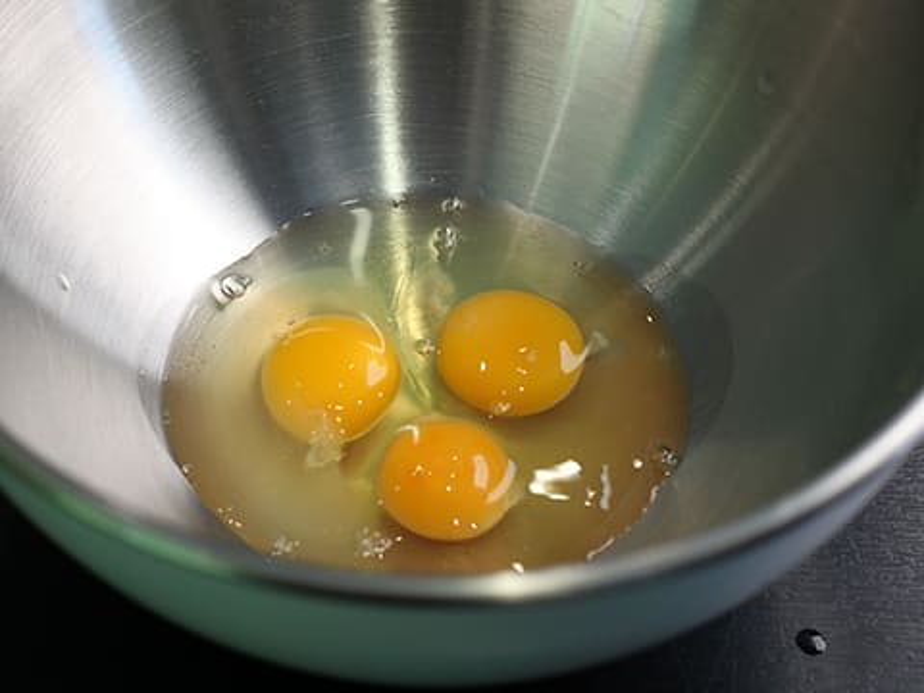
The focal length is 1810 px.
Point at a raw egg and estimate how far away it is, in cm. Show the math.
Location: (511, 353)
Endpoints: (437, 347), (584, 359)
Span in pixels = √((584 - 437)² + (359 - 347)²) = 147 px
True span ≈ 4.0 cm
Distance = focal length · true span / span in pixels = 1810 · 4.0 / 147 = 49.3 cm
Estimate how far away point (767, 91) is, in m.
0.50
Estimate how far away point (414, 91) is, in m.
0.55
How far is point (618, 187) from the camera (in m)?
0.54
